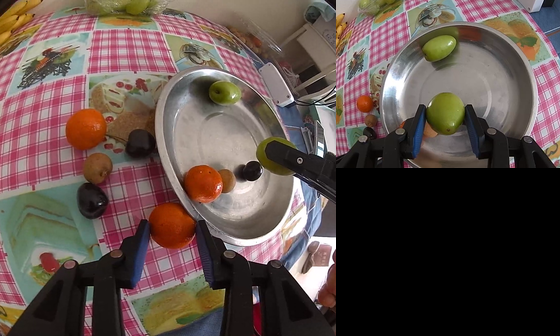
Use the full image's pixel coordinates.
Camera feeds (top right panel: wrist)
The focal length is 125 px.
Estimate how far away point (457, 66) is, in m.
0.20
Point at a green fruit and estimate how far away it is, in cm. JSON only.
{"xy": [445, 113], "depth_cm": 10.0}
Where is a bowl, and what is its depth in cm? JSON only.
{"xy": [534, 90], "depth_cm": 12.8}
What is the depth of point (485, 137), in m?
0.07
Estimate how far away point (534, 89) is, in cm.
12.8
